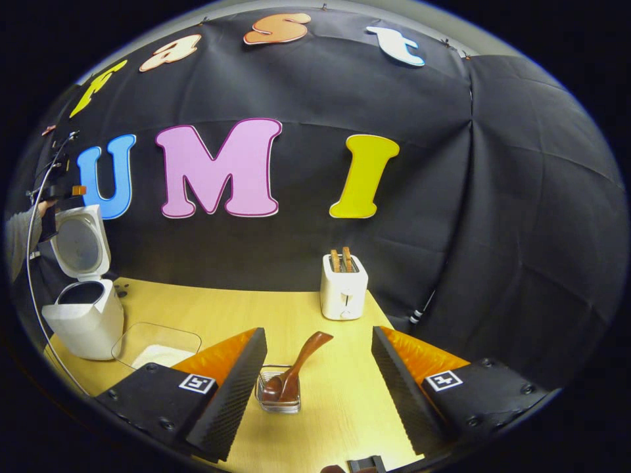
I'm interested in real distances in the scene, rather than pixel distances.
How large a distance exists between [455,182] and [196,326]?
96.1 centimetres

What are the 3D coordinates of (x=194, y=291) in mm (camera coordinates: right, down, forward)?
(-458, 233, 678)

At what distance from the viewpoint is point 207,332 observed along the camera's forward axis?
49.2cm

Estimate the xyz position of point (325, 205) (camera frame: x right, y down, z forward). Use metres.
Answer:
(0.028, -0.103, 0.607)

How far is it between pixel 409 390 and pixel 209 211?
61.5cm

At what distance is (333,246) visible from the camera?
0.685m

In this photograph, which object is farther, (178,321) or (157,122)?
(178,321)

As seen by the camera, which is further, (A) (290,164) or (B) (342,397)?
(A) (290,164)

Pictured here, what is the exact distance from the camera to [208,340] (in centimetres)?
45.9

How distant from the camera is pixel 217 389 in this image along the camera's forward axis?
6.1 cm

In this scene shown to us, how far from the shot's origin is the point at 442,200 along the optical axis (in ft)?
1.926

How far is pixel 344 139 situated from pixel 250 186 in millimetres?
290

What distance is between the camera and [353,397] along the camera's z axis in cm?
31.4

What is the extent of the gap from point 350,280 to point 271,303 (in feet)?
0.990

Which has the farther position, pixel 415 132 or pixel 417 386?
pixel 415 132

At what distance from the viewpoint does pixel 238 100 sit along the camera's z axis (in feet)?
1.338

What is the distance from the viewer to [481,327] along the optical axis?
469mm

